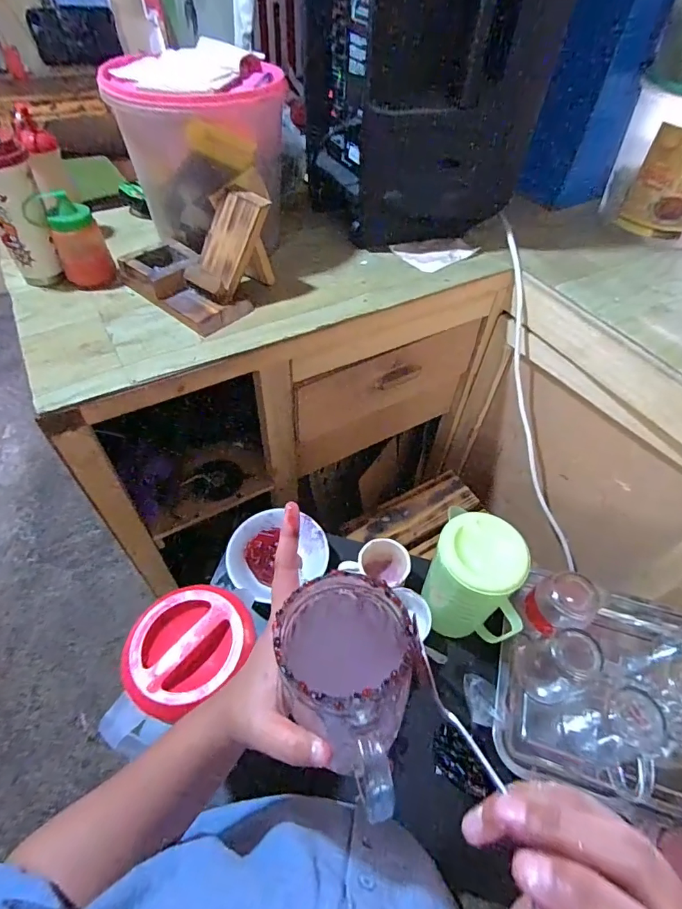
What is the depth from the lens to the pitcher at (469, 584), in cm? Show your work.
Opposite edges: (485, 512), (485, 642)
Real size parallel to the image plane ≈ 17.5 cm
Size in pixels = 642 − 512 = 130 px
Focal length ≈ 450 px
Distance = focal length × real size / size in pixels = 450 × 17.5 / 130 = 60.6 cm
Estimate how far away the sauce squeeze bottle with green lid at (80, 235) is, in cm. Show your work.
Opposite edges: (60, 191), (97, 290)
Real size parallel to the image plane ≈ 15.9 cm
Size in pixels = √((97 − 60)² + (290 − 191)²) = 106 px
Distance = focal length × real size / size in pixels = 450 × 15.9 / 106 = 67.5 cm
